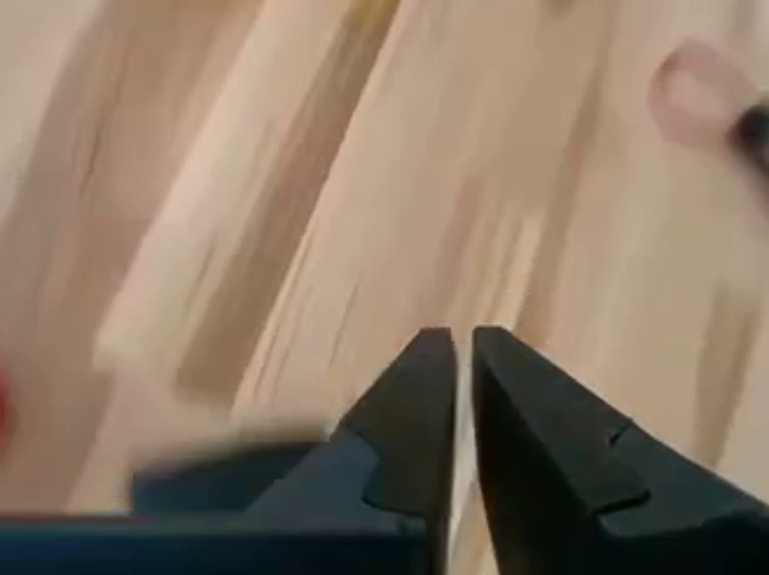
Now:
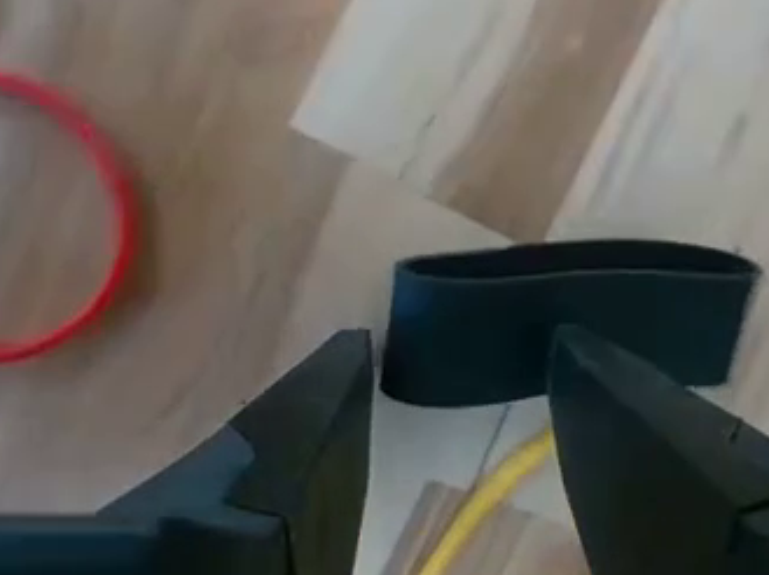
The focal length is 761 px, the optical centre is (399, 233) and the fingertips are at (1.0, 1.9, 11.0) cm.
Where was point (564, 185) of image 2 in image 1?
[239, 387]
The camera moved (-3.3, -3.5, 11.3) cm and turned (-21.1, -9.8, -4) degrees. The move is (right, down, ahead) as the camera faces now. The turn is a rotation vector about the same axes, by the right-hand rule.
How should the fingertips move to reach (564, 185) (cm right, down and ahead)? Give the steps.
Same point in image 1: (239, 387)
Lens distortion: small
Corrected for the turn = (239, 387) rotated by (21.1, 9.8, 4) degrees = (373, 96)
Disparity in x = 373 - 564 = -191 px
Pixels from centre = 373 - 399 = -26 px
Depth = (focal length × move right - pixels from centre × move ahead) / disparity = (761 × (-3.3) - (-26) × 11.3) / (-191) = (-2511.3 - (-293.8)) / (-191) = -2217.5 / (-191) = 11.6 cm
Right of the camera = (x - centre x) × depth / focal length = (564 - 399) × 11.6 / 761 = 2.5 cm
Down from the camera = (y - centre y) × depth / focal length = (185 - 233) × 11.6 / 761 = -0.7 cm
From the fingertips = (right, down, depth) - fingertips = (2.5, -0.7, 11.6) - (1.0, 1.9, 11.0) = (1.5, -2.6, 0.6) cm
Between the fingers? no
